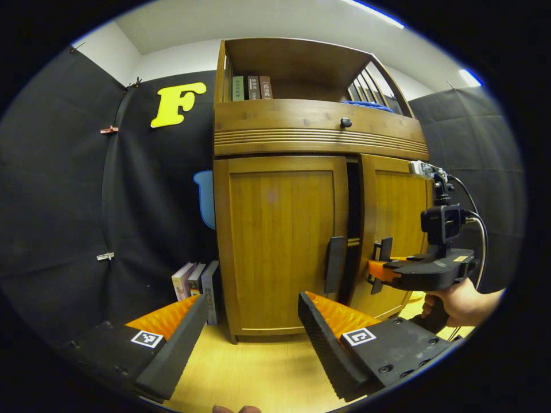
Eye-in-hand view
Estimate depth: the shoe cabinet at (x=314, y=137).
~0.36m
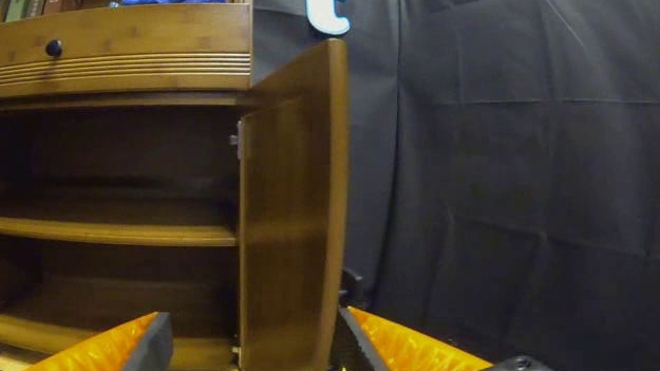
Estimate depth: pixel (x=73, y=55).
~0.34m
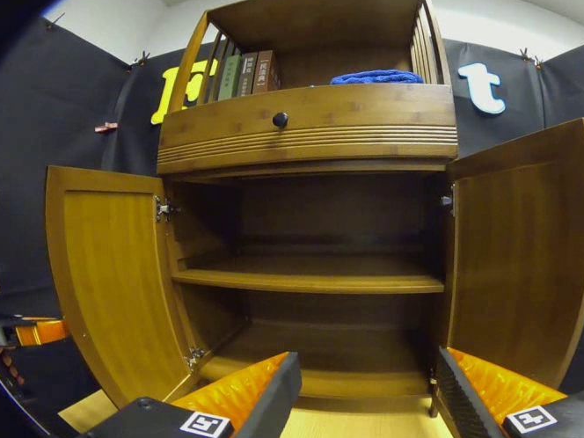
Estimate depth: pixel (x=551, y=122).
~0.80m
